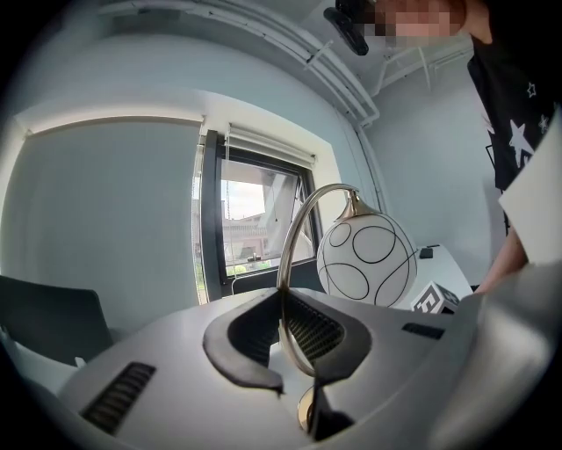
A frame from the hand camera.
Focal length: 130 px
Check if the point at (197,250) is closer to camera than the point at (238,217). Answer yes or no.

yes

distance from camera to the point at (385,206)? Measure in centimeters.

140.0

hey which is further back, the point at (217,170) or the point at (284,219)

point at (284,219)

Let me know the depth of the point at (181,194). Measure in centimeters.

42.1

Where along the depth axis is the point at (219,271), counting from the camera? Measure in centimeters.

56.1

